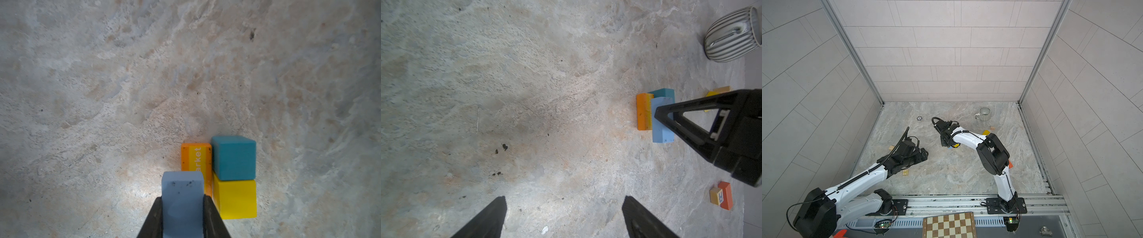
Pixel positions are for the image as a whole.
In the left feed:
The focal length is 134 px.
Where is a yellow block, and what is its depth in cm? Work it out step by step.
Pixel: (235, 199)
Opposite edges: (233, 180), (234, 219)
Size in the image = √((234 - 233)² + (219 - 180)²) = 39 px
Real size ≈ 3.0 cm
Depth = focal length × real size / size in the image = 134 × 3.0 / 39 = 10.3 cm
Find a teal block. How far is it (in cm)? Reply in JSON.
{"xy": [233, 158], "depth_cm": 10.6}
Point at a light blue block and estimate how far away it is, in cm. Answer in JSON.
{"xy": [182, 193], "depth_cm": 8.9}
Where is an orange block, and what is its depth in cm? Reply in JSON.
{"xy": [196, 158], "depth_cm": 12.2}
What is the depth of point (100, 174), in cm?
13.9
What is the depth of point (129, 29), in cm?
12.7
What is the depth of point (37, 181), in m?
0.141
